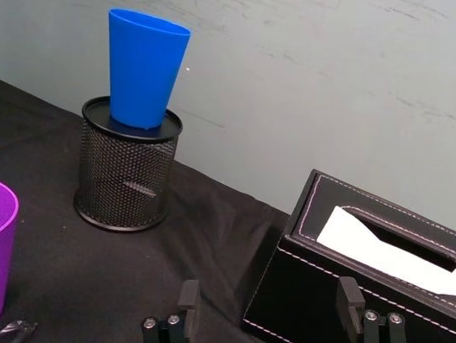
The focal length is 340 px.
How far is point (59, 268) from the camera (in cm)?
25.7
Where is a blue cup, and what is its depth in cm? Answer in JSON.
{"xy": [147, 44], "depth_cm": 24.2}
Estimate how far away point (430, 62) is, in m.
0.567
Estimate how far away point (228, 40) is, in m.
0.656
